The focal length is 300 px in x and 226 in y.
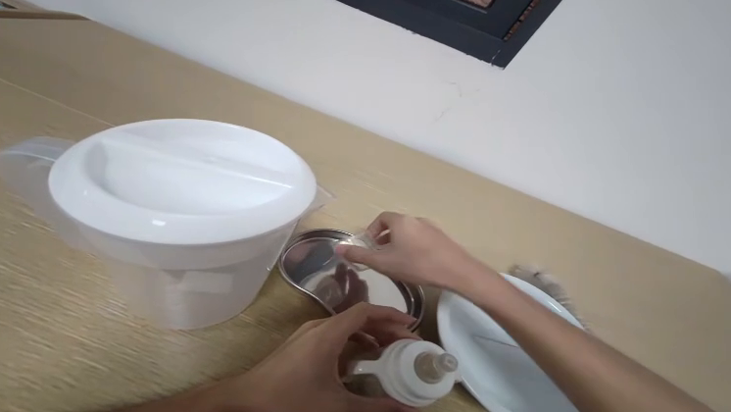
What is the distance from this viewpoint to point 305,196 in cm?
18.4

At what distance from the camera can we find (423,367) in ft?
0.71

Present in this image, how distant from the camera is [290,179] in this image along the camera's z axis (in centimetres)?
18.2

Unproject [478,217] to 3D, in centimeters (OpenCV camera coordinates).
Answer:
(21.2, 2.9, 57.8)

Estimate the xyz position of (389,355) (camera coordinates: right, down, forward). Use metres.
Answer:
(0.018, 0.146, 0.233)

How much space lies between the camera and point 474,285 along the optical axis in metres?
0.24

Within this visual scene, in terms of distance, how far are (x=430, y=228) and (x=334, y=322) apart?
13.3 centimetres

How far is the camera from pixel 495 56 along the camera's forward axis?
0.57 metres

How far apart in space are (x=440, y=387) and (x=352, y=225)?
0.910 feet

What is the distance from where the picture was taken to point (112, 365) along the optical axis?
0.25m

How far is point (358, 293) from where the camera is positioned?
1.563ft

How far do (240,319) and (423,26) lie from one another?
2.333 feet

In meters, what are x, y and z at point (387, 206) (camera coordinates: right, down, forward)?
(0.036, 0.001, 0.509)

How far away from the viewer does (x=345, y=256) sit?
306 millimetres

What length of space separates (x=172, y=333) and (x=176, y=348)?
0.02m

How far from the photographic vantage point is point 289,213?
171 mm
